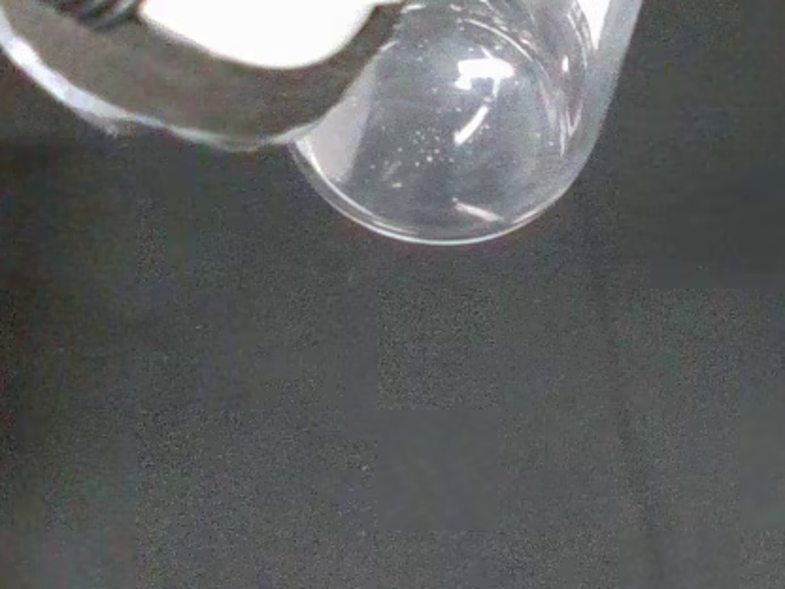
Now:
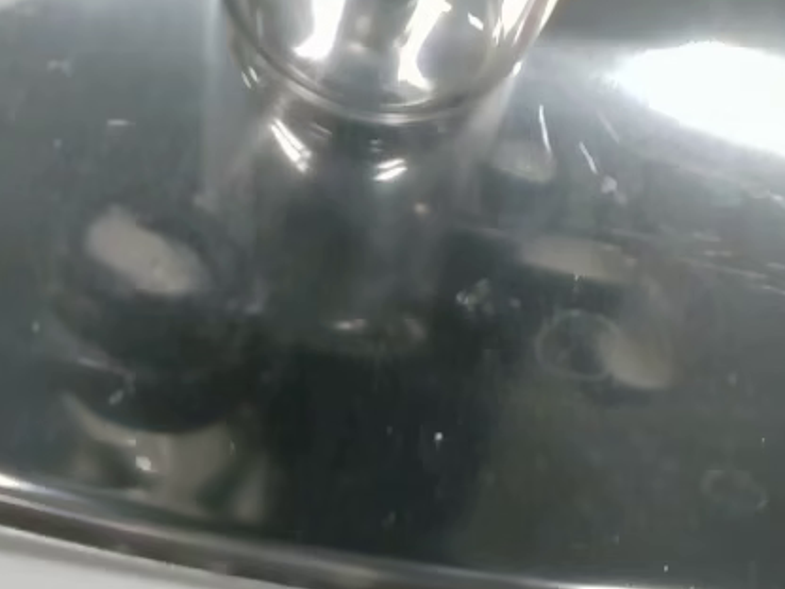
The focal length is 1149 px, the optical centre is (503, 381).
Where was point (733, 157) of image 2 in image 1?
out of view
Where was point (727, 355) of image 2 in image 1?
out of view
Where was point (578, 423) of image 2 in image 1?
out of view
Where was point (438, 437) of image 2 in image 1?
out of view
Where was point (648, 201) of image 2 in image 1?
out of view
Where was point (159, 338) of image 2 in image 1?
out of view
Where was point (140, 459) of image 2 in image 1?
out of view
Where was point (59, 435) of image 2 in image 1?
out of view
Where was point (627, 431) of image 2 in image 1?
out of view
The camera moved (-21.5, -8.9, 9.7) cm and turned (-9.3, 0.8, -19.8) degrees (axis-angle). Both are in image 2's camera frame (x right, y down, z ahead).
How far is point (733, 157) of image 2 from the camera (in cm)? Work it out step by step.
In image 1: out of view, so can't triangulate
Depth by eye ≈ 18.6 cm
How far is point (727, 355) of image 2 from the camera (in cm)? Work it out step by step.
In image 1: out of view, so can't triangulate
Depth by eye ≈ 17.4 cm
